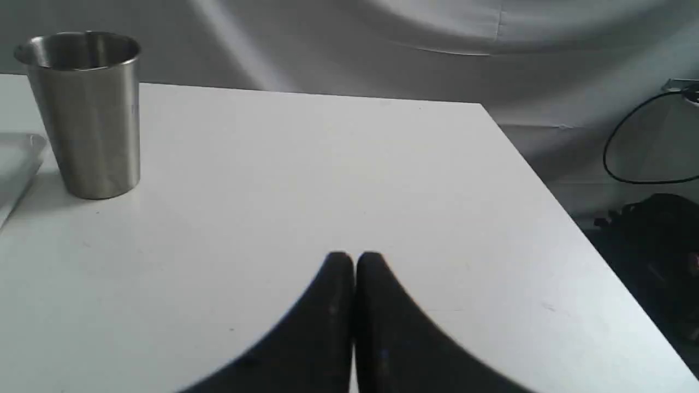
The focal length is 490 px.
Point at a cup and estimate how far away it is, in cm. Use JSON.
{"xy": [100, 162], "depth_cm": 40.4}
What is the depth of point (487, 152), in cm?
61.2
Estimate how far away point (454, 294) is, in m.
0.387
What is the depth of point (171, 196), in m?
0.438
